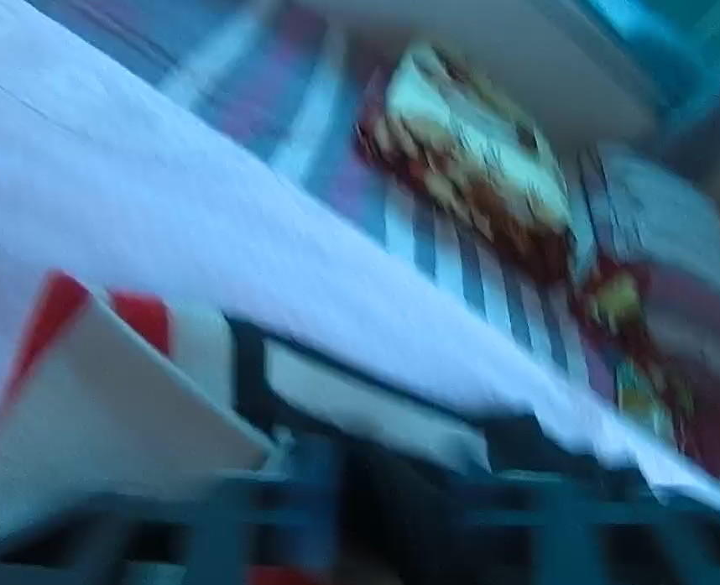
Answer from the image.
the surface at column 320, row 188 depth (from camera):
92.4 centimeters
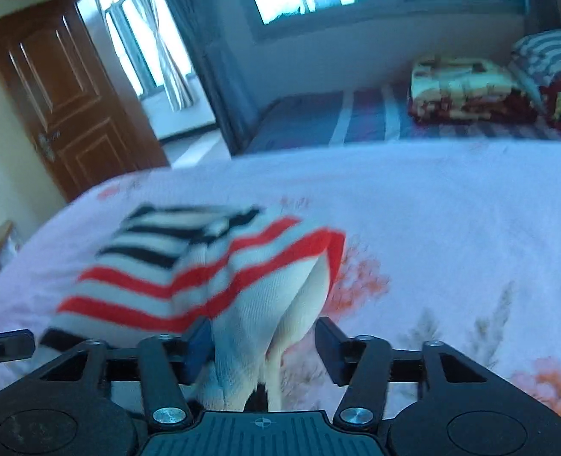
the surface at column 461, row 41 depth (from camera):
122.6 centimeters
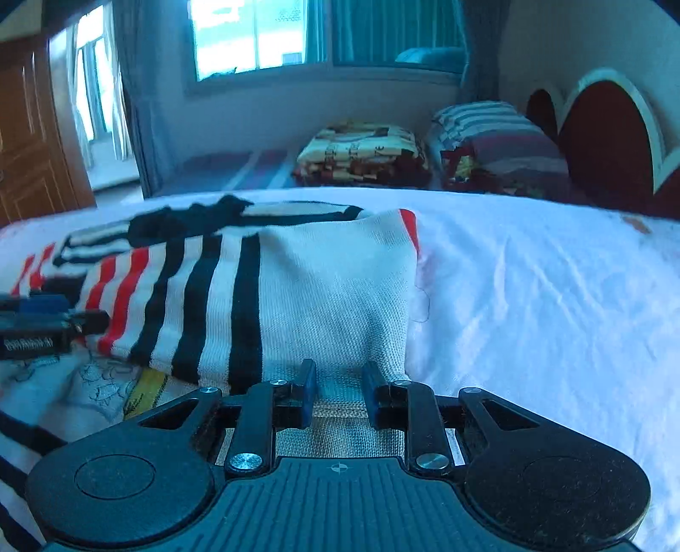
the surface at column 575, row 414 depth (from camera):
12.6 centimeters
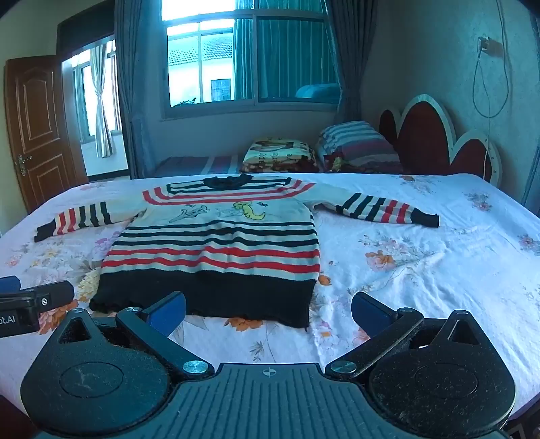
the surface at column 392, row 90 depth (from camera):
178.7 centimeters
